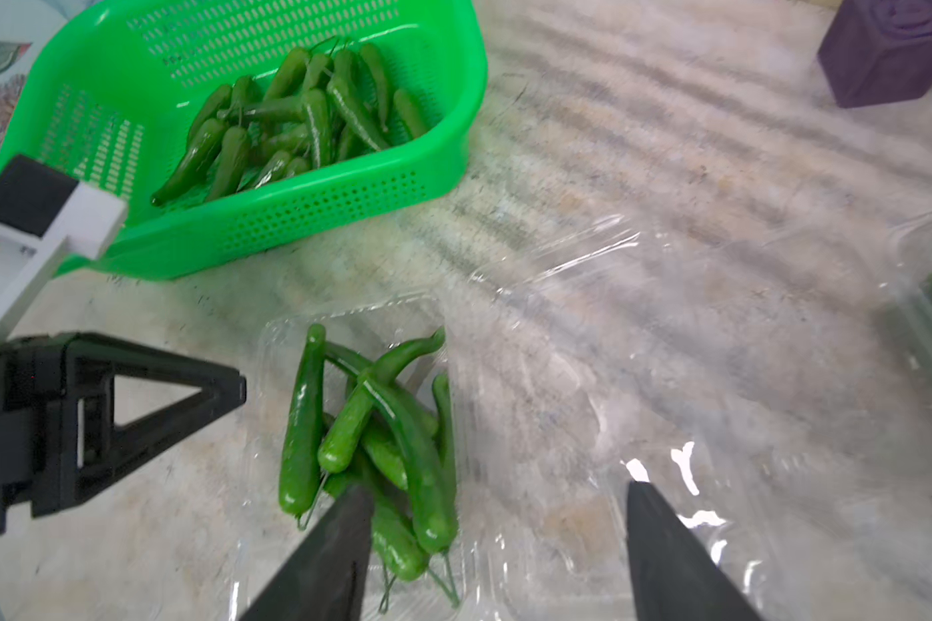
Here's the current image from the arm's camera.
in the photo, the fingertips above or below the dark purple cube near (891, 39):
below
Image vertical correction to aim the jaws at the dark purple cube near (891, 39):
up
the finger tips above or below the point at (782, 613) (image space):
above
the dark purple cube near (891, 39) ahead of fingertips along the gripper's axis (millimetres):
270
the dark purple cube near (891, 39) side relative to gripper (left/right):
right
